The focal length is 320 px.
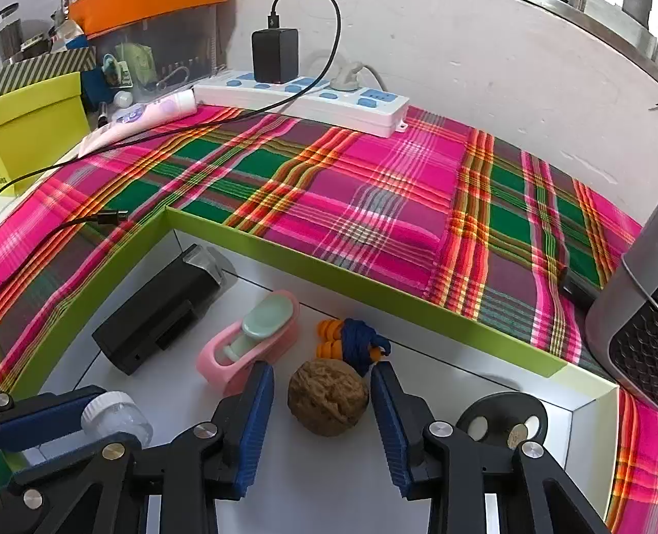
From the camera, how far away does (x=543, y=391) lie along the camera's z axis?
0.111 metres

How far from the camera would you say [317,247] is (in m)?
0.178

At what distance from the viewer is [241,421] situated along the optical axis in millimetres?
77

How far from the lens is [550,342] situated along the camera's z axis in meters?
0.144

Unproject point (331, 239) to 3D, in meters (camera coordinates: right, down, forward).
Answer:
(0.002, -0.016, 0.182)

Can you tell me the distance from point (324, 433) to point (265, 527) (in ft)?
0.150

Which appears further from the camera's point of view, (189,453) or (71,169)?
(71,169)

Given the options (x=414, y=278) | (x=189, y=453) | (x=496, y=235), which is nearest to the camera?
(x=189, y=453)

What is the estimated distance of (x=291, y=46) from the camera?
288 mm

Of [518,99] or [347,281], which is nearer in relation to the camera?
[347,281]

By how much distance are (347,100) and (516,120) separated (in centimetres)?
24.9

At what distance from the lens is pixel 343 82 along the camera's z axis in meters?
0.292

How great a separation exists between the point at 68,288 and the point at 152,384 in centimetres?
10.1

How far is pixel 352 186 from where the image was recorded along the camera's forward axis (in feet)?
0.719

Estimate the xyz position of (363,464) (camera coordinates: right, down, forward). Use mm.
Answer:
(14, 76, 105)

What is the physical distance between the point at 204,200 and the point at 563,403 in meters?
0.246

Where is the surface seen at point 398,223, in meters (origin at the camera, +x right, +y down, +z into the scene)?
(0.044, -0.028, 0.195)

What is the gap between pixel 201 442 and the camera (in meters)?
0.067

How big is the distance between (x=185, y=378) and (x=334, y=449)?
7.1 centimetres

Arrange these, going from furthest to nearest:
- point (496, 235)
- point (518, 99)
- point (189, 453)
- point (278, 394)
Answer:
point (518, 99) > point (496, 235) > point (278, 394) > point (189, 453)

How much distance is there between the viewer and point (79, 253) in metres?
0.168

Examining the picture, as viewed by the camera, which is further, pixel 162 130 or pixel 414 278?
pixel 162 130

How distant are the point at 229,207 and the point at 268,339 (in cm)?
11.3
